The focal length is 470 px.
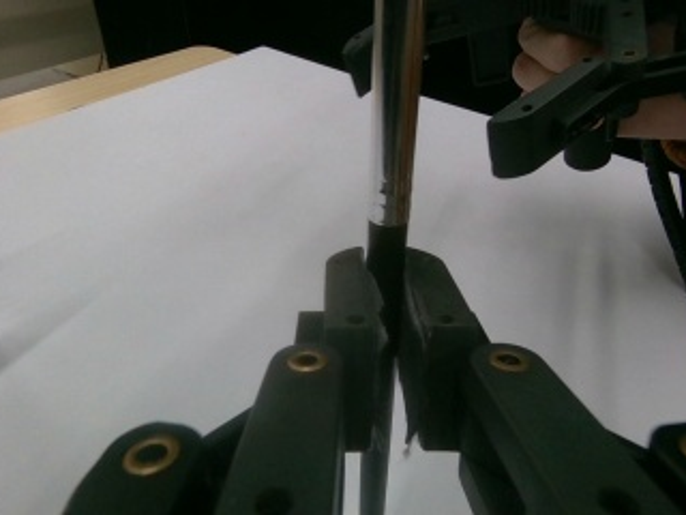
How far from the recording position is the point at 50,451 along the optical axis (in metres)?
0.179

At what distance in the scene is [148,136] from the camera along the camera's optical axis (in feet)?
1.246

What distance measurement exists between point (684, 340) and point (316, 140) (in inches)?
12.13

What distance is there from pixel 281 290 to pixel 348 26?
0.937m

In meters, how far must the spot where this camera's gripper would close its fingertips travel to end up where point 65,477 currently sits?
0.148

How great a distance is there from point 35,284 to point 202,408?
4.76 inches

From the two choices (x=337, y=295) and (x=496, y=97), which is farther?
(x=496, y=97)

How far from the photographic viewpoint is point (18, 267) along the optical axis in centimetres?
24.9

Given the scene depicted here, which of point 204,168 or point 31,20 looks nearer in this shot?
point 204,168

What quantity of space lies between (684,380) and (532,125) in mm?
207

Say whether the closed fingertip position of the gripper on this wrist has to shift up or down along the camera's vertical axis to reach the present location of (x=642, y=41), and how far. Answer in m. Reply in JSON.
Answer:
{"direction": "up", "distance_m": 0.074}

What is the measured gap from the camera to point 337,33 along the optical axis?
3.481ft

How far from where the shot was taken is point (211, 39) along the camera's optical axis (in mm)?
1308

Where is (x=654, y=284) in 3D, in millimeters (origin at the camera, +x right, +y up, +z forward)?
(215, -19, 321)

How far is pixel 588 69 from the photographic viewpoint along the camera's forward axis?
14.1 centimetres

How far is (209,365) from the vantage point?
0.221 m

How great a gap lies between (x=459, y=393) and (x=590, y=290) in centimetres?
27.0

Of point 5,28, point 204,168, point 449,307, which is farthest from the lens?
point 5,28

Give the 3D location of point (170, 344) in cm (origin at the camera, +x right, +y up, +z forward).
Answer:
(-8.5, -4.3, 22.7)

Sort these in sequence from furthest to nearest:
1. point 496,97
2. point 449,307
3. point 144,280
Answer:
point 496,97, point 144,280, point 449,307

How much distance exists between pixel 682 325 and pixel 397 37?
0.311m

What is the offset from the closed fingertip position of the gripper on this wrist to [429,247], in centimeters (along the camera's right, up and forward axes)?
(5.1, 1.4, 20.4)

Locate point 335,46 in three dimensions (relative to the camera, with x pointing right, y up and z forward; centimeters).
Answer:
(-1.8, 49.2, 108.1)

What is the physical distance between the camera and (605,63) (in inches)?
5.68

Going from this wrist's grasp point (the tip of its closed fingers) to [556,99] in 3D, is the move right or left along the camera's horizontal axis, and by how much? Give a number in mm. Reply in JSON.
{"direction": "right", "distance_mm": 55}

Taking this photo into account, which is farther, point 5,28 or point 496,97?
point 5,28

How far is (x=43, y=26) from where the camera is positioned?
143.2cm
